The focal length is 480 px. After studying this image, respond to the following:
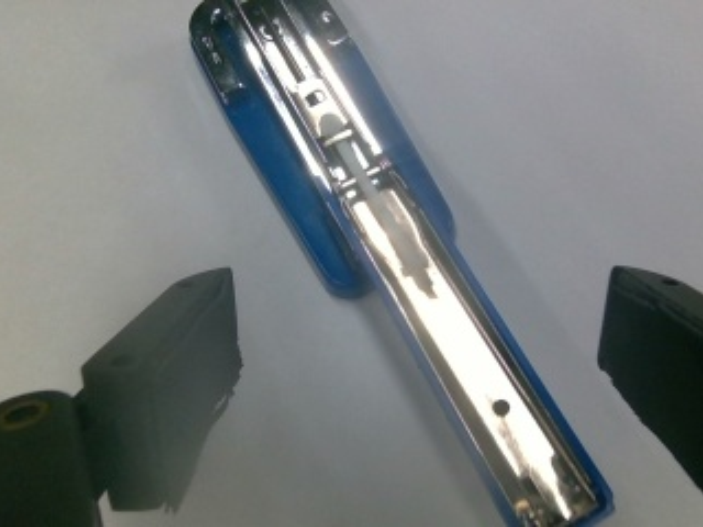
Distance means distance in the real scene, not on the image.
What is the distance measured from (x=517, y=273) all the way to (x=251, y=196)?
97 millimetres

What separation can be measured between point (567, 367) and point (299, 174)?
106 mm

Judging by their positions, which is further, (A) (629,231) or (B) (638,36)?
(B) (638,36)

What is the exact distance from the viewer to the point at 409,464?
14.1cm

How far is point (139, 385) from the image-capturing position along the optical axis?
65mm

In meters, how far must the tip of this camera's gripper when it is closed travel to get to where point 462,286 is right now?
0.019

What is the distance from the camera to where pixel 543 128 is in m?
0.169

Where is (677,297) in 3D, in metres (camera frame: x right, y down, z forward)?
(0.056, 0.006, 0.079)

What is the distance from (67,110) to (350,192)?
0.135 metres

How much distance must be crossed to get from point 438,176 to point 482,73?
47 mm

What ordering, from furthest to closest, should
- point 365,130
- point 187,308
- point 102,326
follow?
1. point 102,326
2. point 365,130
3. point 187,308

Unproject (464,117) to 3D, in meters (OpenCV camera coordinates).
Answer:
(0.042, -0.054, 0.175)

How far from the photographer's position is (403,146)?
0.536ft

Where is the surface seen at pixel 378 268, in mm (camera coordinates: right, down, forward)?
(8, 1, 128)

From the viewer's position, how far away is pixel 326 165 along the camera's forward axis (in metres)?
0.143

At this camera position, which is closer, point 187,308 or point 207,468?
point 187,308

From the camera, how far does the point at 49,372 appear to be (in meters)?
0.163

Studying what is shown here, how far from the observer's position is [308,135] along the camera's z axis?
148 millimetres

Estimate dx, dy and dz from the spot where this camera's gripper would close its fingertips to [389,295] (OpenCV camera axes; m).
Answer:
(-0.004, 0.000, 0.014)

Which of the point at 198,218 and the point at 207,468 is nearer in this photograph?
the point at 207,468

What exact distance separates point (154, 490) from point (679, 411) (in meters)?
0.083

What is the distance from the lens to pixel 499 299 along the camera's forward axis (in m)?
0.153

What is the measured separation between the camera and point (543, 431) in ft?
0.353

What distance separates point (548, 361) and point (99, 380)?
125 millimetres

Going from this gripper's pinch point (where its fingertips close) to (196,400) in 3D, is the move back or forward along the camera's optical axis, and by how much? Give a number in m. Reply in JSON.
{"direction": "back", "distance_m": 0.032}

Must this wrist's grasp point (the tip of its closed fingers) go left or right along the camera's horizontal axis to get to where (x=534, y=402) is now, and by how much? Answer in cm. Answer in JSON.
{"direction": "right", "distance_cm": 2.9}

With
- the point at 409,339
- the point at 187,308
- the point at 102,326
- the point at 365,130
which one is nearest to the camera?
the point at 187,308
